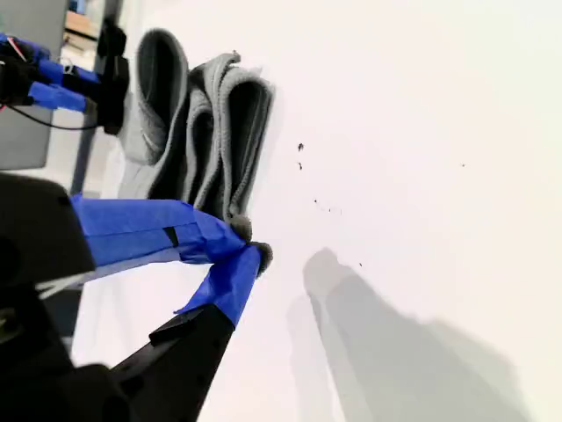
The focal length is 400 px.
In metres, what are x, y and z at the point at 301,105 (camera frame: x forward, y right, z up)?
(0.172, 0.007, 0.046)

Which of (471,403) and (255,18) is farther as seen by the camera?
(255,18)

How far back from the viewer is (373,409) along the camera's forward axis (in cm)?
12.2

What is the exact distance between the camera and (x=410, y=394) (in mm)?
112

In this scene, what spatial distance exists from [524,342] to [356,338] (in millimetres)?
51

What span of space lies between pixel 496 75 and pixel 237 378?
16.4 centimetres

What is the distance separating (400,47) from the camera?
12.9 cm

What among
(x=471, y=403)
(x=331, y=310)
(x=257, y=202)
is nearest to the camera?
(x=471, y=403)

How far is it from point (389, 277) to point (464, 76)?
0.06m

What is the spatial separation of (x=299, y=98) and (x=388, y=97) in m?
0.05

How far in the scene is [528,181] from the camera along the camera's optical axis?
0.09 metres

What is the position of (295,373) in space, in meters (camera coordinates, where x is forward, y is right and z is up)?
(0.154, 0.004, -0.062)

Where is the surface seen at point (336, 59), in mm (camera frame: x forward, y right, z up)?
(155, 20, 59)

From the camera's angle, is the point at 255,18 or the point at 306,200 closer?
the point at 306,200

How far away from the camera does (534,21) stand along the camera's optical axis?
0.313 ft

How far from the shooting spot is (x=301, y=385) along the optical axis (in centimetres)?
15.0

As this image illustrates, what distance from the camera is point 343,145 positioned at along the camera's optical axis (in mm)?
146

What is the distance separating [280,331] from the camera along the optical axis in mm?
164

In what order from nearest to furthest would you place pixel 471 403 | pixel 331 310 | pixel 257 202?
pixel 471 403 → pixel 331 310 → pixel 257 202

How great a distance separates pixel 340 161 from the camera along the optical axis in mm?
146

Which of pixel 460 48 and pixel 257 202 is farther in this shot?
pixel 257 202

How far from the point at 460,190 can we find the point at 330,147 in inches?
2.26
